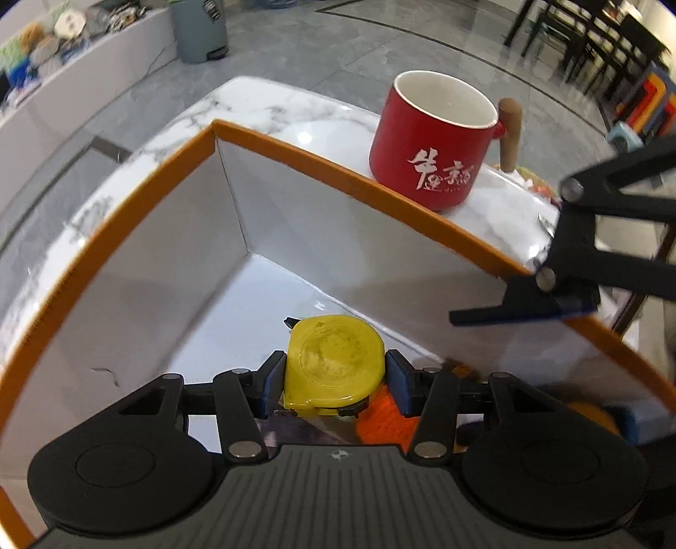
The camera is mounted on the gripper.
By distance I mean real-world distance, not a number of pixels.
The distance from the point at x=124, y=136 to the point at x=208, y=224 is 105.6 cm.
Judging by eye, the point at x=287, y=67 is 103.1 cm from the camera.
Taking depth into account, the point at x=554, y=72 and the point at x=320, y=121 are 255.6 cm apart.
